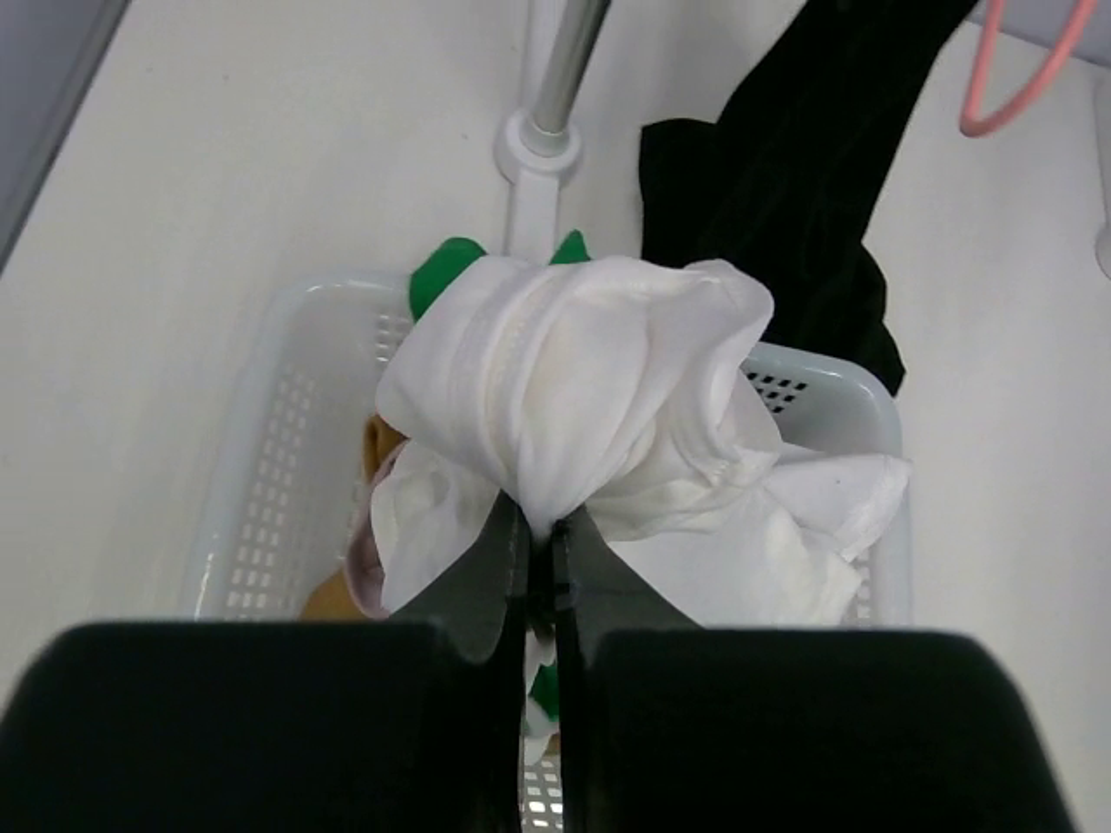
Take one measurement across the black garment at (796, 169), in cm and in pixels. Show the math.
Actual size ≈ 17.4 cm
Endpoints: (641, 140), (881, 186)
Size in the image = √((881 − 641)² + (186 − 140)²) = 244 px
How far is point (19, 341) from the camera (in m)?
0.40
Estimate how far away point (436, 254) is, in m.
0.36
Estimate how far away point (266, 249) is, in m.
0.45
